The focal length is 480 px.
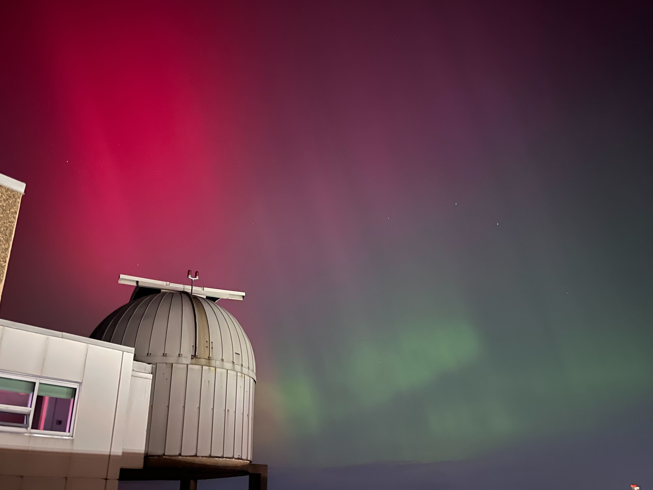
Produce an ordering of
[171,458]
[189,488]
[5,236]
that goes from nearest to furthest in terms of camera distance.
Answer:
1. [5,236]
2. [171,458]
3. [189,488]

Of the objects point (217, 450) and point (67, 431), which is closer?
point (67, 431)

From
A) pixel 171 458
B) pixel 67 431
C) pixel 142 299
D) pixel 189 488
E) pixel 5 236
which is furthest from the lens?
pixel 189 488

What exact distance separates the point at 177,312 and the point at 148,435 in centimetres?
374

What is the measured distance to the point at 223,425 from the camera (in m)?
14.5

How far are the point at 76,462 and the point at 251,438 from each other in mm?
6883

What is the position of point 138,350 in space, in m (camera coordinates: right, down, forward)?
(-5.70, 3.20, 14.35)

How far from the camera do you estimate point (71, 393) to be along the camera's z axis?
10606 millimetres

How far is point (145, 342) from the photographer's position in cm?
1450

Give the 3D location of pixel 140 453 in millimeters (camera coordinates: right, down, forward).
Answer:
(-4602, 5147, 11719)

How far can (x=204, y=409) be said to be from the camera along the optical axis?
46.7 ft

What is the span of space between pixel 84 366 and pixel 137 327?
3.98m

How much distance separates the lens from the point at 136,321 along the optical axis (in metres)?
15.0

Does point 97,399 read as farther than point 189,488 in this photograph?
No

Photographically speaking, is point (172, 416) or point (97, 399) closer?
point (97, 399)

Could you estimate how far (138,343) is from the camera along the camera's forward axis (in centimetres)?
1448

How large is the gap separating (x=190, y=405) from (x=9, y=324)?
5704mm

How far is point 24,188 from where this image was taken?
522 centimetres

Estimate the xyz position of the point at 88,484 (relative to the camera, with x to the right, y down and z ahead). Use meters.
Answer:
(-5.13, 5.16, 10.20)

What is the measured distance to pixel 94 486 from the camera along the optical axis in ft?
33.7

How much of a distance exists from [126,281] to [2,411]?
288 inches

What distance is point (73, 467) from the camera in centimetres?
1010

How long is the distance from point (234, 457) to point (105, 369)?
5.60 meters
